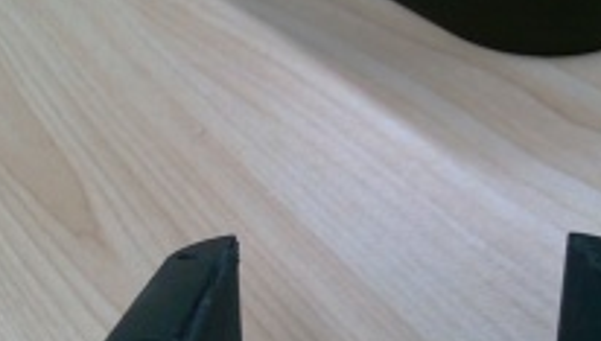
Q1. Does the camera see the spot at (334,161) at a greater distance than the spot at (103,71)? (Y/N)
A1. N

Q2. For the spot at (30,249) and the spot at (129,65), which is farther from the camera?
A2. the spot at (129,65)

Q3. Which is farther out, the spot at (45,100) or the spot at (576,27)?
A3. the spot at (45,100)

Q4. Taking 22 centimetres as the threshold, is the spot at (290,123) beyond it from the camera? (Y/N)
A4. N

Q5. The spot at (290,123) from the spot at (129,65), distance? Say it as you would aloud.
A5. six centimetres

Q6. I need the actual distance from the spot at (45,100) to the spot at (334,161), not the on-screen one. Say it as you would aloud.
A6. nine centimetres

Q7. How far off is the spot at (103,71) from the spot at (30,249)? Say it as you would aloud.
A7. six centimetres

